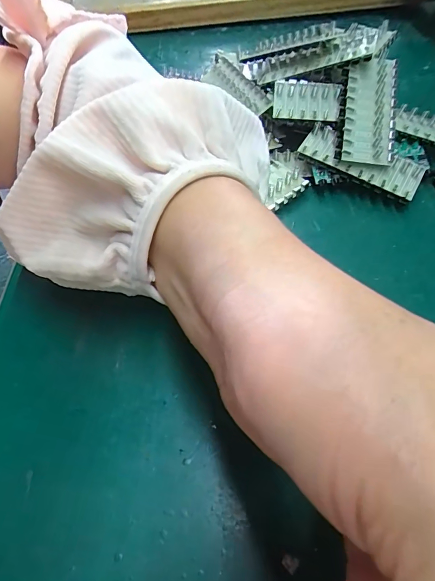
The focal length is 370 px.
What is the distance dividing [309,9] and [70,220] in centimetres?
44.0

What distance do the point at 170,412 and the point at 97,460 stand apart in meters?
0.04

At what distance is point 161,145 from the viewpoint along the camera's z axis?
14.5 cm

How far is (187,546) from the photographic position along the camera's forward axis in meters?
0.14

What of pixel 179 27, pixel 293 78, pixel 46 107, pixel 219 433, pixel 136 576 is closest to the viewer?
pixel 136 576

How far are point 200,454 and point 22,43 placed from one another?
9.06 inches

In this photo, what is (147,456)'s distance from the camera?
158 millimetres

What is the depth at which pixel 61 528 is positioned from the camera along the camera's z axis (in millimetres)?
145

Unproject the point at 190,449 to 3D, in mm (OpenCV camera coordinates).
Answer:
(-12, 69, 159)

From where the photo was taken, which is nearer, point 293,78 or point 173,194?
point 173,194

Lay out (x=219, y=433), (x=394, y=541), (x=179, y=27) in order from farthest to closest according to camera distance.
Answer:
(x=179, y=27) → (x=219, y=433) → (x=394, y=541)

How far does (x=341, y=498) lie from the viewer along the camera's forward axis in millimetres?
69

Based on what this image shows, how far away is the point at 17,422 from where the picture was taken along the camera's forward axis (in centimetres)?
17.1

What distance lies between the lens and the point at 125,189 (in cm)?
14.4

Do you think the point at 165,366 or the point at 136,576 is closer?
the point at 136,576

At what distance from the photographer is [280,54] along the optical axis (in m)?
0.28

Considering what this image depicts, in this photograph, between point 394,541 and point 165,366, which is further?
point 165,366

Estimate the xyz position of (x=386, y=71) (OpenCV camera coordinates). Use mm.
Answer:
(115, -148, 249)

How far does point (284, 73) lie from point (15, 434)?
0.29 m

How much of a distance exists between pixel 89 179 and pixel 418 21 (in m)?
0.51

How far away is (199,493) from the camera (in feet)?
0.49

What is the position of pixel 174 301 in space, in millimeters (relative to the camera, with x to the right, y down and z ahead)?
(-16, 4, 141)

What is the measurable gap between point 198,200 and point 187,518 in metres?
0.12
